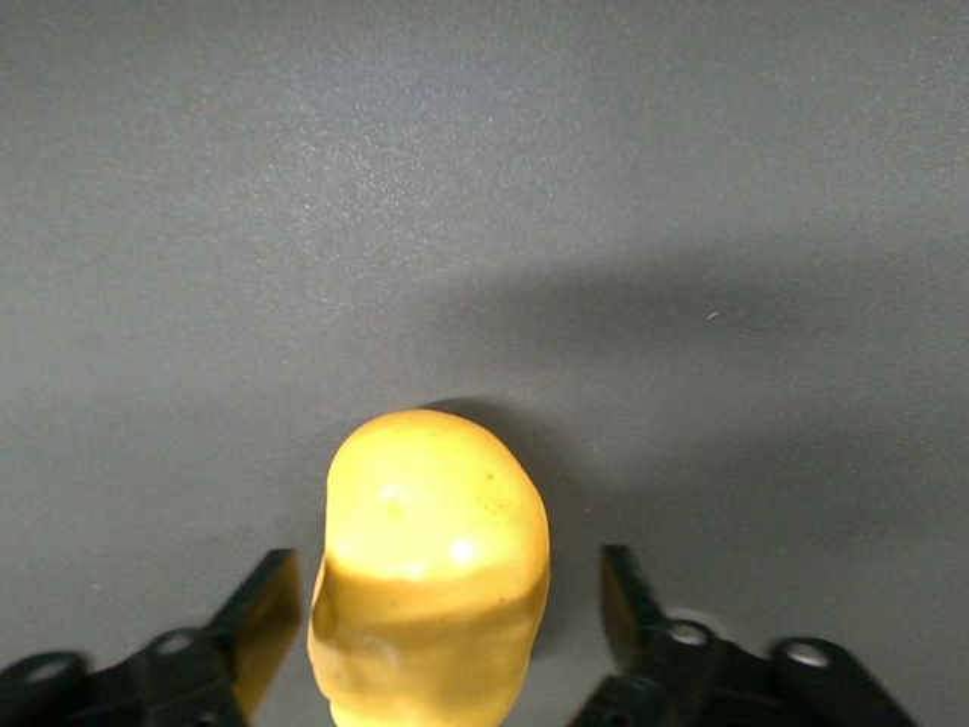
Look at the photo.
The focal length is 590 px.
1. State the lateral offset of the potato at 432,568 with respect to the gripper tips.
Centering the tool tip on the potato at 432,568 calls for a sideways translation of 0.2 cm to the left.
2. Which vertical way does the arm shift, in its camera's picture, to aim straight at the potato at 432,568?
For pointing at the potato at 432,568, the required shift in the wrist image is up.
